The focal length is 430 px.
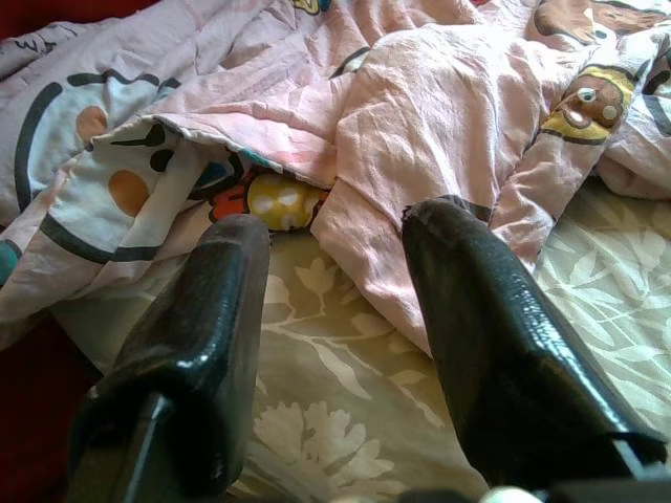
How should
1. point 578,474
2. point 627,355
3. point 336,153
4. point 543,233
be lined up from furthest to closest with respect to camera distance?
point 336,153, point 543,233, point 627,355, point 578,474

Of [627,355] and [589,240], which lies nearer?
[627,355]

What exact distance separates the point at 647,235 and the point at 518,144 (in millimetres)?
121

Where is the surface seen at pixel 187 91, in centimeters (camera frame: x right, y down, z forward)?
(-13.7, -14.9, 39.7)

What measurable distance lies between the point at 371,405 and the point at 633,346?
0.167m

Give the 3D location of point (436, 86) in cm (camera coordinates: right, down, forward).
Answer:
(7.8, -11.9, 30.5)

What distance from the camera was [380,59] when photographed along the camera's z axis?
1.089 feet

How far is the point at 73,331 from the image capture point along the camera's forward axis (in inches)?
12.59

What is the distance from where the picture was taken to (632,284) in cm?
28.4

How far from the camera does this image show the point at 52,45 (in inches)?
15.82

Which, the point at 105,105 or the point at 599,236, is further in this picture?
the point at 105,105

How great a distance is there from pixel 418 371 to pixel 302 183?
0.158 meters

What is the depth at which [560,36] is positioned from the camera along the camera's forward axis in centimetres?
45.8

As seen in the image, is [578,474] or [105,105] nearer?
[578,474]

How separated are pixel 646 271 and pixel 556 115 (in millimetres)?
128

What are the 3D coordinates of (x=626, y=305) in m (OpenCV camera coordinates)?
(0.196, 0.038, 0.274)

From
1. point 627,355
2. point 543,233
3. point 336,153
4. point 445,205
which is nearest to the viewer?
point 445,205

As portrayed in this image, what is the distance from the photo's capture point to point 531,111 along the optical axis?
0.305 meters

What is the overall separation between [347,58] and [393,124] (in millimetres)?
234

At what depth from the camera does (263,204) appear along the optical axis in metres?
0.311

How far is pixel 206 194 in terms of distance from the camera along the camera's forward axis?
320 millimetres

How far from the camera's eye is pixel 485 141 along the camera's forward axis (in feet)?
0.970

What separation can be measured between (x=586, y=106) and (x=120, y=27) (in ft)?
1.414
